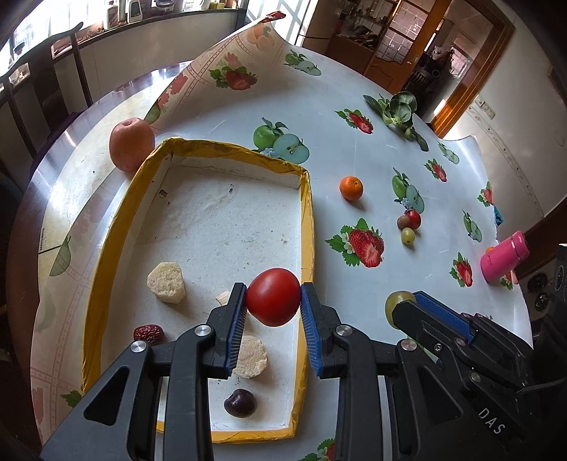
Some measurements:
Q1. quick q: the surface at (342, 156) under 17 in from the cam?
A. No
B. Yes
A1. B

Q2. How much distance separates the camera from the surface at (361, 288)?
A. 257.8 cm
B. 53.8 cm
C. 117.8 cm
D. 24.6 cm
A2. D

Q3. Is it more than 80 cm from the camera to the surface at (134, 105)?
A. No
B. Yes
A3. A

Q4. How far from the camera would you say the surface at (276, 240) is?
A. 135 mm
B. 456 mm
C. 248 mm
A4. C

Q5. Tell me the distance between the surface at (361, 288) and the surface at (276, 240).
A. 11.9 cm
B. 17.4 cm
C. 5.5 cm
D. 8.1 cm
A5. A

